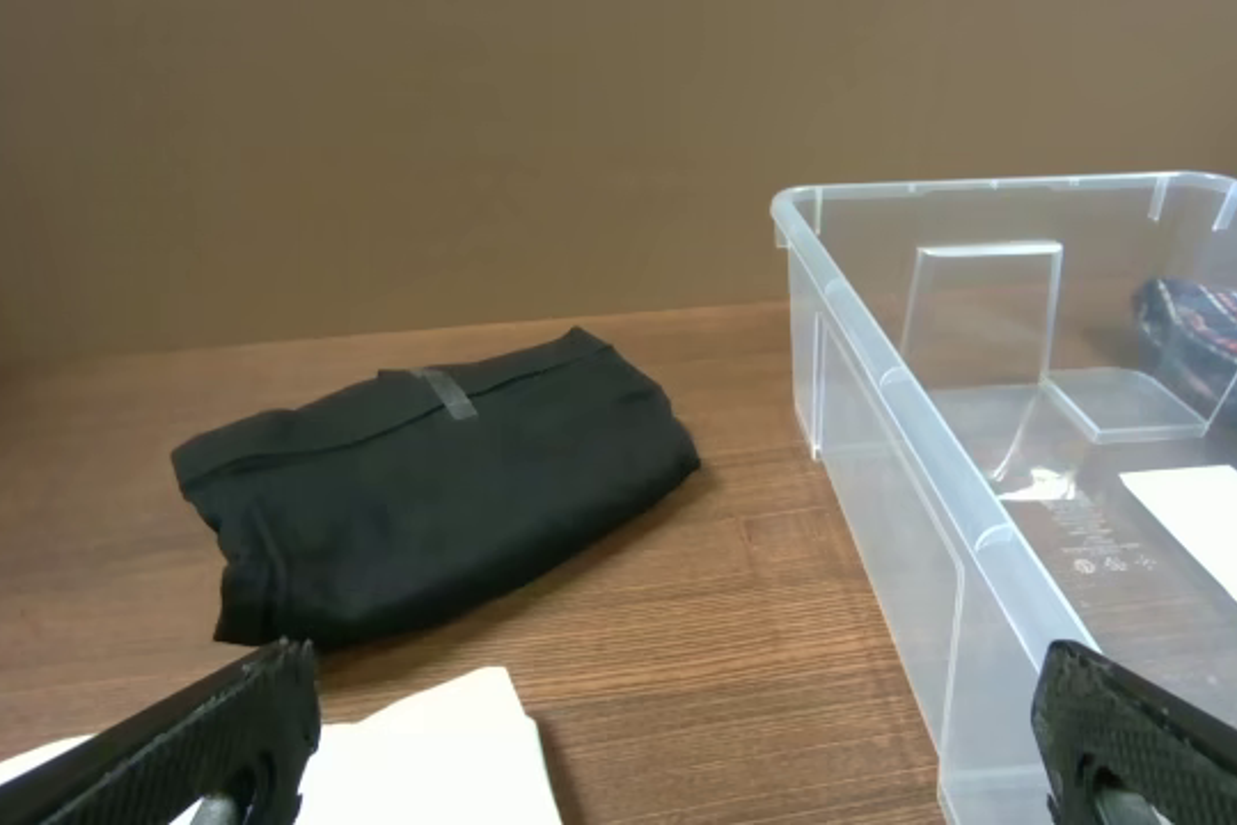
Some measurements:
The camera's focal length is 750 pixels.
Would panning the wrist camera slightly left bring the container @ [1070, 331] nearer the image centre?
no
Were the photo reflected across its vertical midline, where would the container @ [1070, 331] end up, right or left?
left
